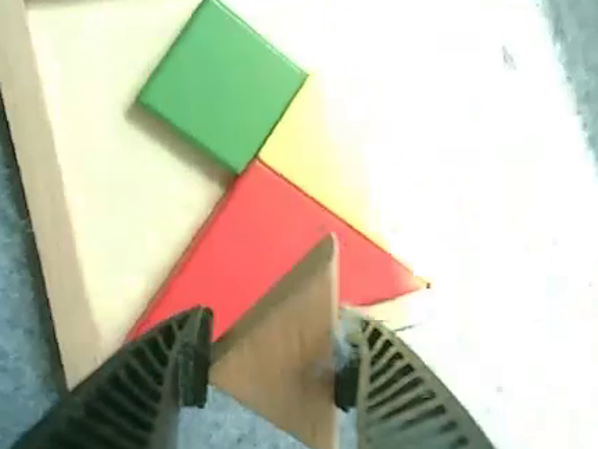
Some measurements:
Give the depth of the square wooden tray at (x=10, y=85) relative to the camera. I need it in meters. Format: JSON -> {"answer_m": 0.158}
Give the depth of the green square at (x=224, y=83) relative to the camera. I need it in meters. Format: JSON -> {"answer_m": 0.170}
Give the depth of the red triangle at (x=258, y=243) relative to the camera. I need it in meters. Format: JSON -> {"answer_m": 0.179}
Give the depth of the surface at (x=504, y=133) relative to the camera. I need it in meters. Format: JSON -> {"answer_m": 0.209}
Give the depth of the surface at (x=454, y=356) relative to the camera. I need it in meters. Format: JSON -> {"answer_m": 0.215}
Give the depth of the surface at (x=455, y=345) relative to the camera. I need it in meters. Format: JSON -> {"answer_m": 0.214}
